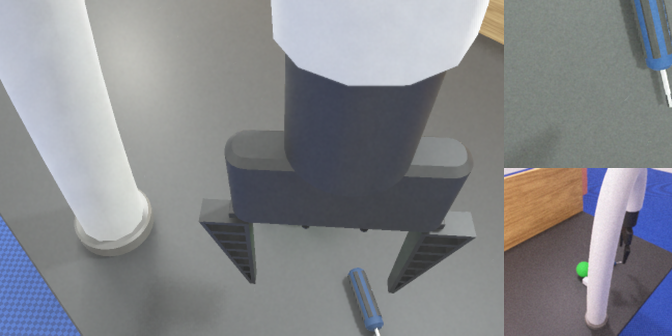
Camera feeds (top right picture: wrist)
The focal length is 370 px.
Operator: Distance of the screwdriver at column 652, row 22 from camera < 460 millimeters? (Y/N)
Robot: Y
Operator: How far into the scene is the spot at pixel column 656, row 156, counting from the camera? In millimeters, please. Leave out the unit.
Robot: 285
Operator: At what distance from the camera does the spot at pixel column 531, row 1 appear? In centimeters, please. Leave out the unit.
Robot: 23.5
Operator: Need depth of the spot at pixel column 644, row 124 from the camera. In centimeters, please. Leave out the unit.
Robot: 27.5
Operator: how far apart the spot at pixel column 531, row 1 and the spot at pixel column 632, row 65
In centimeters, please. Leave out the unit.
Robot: 8.2
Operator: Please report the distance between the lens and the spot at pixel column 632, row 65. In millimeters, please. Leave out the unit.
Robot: 257
